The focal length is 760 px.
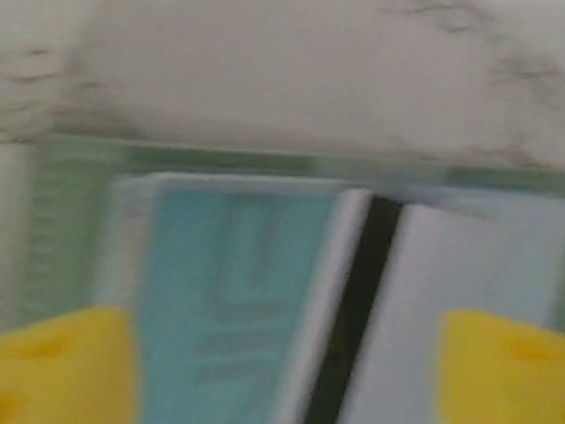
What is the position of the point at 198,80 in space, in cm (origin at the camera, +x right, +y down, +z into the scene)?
(-1.5, -2.4, 13.6)

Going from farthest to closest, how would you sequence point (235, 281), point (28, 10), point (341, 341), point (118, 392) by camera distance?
point (341, 341) → point (235, 281) → point (28, 10) → point (118, 392)

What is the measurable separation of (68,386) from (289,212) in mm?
73

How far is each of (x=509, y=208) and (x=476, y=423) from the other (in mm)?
129

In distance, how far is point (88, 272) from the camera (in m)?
0.134

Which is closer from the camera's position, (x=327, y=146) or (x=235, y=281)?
(x=235, y=281)

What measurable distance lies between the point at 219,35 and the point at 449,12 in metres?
0.062

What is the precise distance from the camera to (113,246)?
5.27 inches

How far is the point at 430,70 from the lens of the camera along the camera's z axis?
17.1cm

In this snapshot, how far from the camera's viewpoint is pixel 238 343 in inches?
5.56

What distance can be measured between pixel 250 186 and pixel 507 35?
0.287ft

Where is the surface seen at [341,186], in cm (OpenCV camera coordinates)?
(1.2, -0.5, 14.9)

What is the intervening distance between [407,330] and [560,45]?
0.289 ft

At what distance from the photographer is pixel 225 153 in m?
0.144

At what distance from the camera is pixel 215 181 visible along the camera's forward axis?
5.20 inches

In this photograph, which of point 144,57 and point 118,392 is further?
point 144,57

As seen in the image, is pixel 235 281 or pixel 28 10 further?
pixel 235 281

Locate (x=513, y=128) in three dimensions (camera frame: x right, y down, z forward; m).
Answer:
(0.060, -0.022, 0.195)

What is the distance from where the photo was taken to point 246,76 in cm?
14.2

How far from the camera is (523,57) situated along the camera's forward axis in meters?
0.189

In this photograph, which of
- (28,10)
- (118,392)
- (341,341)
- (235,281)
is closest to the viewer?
(118,392)

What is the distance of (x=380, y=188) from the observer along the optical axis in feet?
0.544
